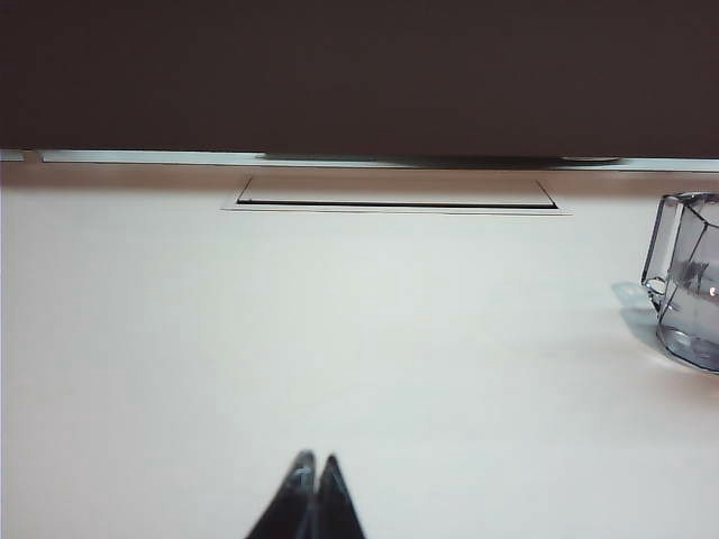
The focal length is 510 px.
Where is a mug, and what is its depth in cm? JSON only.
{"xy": [688, 282], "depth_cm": 34.0}
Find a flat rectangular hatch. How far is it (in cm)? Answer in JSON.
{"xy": [396, 194], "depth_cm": 63.5}
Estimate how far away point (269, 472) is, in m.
0.280
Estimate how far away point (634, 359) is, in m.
0.362
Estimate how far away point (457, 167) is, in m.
0.721
